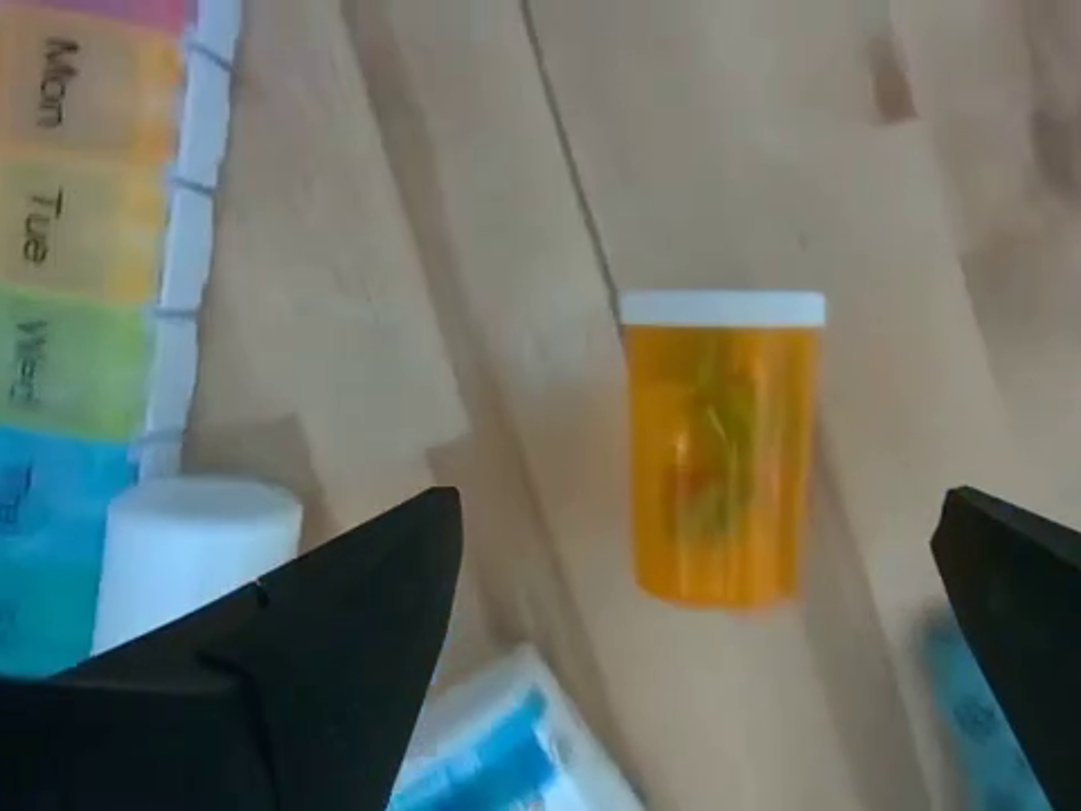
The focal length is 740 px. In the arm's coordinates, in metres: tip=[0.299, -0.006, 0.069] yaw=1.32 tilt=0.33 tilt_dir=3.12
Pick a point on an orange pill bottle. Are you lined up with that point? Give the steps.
Orange pill bottle: at (719, 447)
Going straight down, the gripper lands at: (717, 481)
Error right in the picture: about 0.000 m
Error up in the picture: about 0.007 m
Picture right, in the arm's axes = (cos(yaw), sin(yaw)) = (cos(1.32), sin(1.32)) = (0.248, 0.969)
Picture up, in the arm's axes = (-sin(yaw), cos(yaw)) = (-0.969, 0.248)
Move = error right * picture right + error up * picture up = 0.000 * (0.248, 0.969) + 0.007 * (-0.969, 0.248) = (-0.007, 0.002) m
Goal = tip + move = (0.299, -0.006) + (-0.007, 0.002) = (0.292, -0.004) m
Distance to move = sqrt((-0.007)^2 + 0.002^2) = 0.007 m
Lined up (within 0.02 m)? 0.007 < 0.02, so yes
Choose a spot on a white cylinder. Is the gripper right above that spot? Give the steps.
White cylinder: at (188, 553)
Going straight down, the gripper lands at: (717, 481)
Error right in the picture: about -0.123 m
Error up in the picture: about -0.018 m
Picture right, in the arm's axes = (cos(yaw), sin(yaw)) = (cos(1.32), sin(1.32)) = (0.248, 0.969)
Picture up, in the arm's axes = (-sin(yaw), cos(yaw)) = (-0.969, 0.248)
Move = error right * picture right + error up * picture up = -0.123 * (0.248, 0.969) + (-0.018) * (-0.969, 0.248) = (-0.013, -0.124) m
Goal = tip + move = (0.299, -0.006) + (-0.013, -0.124) = (0.286, -0.130) m
Distance to move = sqrt((-0.013)^2 + (-0.124)^2) = 0.125 m
Lined up (within 0.02 m)? 0.125 >= 0.02, so no
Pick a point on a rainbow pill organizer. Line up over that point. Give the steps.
Rainbow pill organizer: at (57, 271)
Going straight down, the gripper lands at: (717, 481)
Error right in the picture: about -0.160 m
Error up in the picture: about 0.049 m
Picture right, in the arm's axes = (cos(yaw), sin(yaw)) = (cos(1.32), sin(1.32)) = (0.248, 0.969)
Picture up, in the arm's axes = (-sin(yaw), cos(yaw)) = (-0.969, 0.248)
Move = error right * picture right + error up * picture up = -0.160 * (0.248, 0.969) + 0.049 * (-0.969, 0.248) = (-0.087, -0.143) m
Goal = tip + move = (0.299, -0.006) + (-0.087, -0.143) = (0.212, -0.149) m
Distance to move = sqrt((-0.087)^2 + (-0.143)^2) = 0.167 m
Lined up before the move (within 0.02 m)? 0.167 >= 0.02, so no
